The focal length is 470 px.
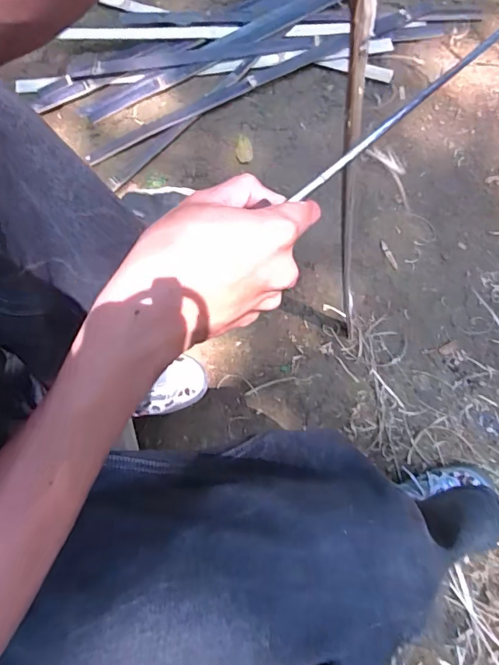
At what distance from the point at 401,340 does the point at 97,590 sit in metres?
0.662

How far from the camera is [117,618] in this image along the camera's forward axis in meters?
0.333

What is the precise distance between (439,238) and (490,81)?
418 mm

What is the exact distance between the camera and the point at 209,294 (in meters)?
0.245

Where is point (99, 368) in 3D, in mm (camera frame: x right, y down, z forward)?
(-72, 15, 233)

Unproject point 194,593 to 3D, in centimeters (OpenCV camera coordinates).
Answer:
(-3.4, 16.2, 32.1)

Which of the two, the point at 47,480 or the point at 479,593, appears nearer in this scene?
the point at 47,480

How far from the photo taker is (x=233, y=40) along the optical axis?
3.406ft

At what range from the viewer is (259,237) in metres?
0.244

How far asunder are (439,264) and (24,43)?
0.836 meters

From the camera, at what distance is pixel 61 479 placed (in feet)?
0.815

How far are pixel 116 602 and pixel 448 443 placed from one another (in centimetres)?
64.4

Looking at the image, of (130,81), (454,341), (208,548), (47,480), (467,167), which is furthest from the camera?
(130,81)

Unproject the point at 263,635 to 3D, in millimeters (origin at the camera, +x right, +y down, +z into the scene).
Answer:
(9, 179, 306)

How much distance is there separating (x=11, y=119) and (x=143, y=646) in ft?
1.076

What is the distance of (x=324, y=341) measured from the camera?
0.869 meters

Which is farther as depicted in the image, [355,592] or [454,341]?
[454,341]

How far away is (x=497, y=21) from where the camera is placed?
1034 mm

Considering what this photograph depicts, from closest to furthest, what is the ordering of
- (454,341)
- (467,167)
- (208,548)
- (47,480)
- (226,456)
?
(47,480), (208,548), (226,456), (454,341), (467,167)

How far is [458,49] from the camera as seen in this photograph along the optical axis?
3.371ft

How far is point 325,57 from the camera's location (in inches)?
40.11

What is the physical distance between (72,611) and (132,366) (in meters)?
0.216

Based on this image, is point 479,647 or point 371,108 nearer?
point 479,647
